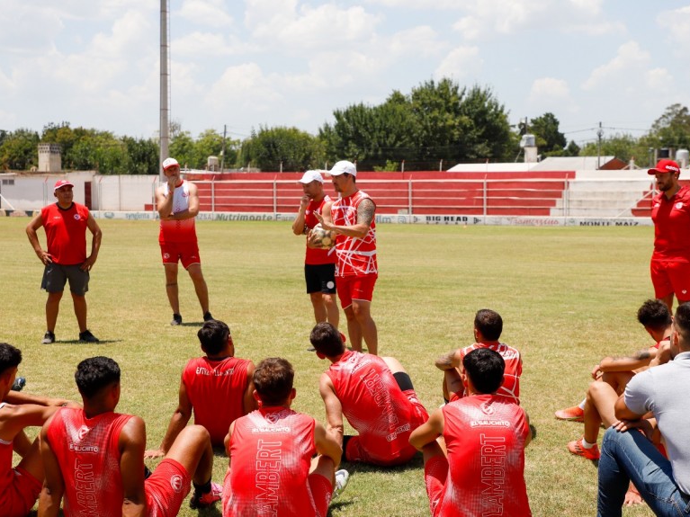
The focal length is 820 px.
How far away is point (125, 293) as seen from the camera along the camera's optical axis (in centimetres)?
1492

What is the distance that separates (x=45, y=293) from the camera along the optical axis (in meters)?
14.8

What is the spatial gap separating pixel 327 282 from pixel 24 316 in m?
5.19

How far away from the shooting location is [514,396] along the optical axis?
581 centimetres

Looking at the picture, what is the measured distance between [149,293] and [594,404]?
1062 centimetres

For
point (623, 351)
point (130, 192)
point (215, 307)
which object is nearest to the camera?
point (623, 351)

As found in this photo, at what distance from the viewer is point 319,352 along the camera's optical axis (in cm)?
582

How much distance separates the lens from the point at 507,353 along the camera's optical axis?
19.1 ft

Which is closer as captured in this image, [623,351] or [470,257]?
[623,351]

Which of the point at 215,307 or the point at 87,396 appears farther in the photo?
the point at 215,307

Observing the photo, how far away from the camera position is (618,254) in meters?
22.8

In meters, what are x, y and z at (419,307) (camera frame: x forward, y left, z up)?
(13.11, -1.19, -0.77)

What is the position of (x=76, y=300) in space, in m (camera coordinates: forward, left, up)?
(10.46, 3.40, -0.54)

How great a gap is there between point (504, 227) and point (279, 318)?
93.6ft

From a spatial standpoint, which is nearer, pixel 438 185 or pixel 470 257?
pixel 470 257

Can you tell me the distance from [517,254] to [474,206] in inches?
1112

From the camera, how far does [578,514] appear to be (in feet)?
16.3

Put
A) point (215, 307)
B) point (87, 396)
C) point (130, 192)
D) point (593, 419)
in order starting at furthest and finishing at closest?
point (130, 192), point (215, 307), point (593, 419), point (87, 396)

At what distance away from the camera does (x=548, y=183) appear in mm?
49051

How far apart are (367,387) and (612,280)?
12.5 metres

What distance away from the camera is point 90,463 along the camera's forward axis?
4111 millimetres

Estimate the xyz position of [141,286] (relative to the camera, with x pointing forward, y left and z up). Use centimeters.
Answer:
(1606, 396, -54)

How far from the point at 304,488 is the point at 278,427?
337 mm
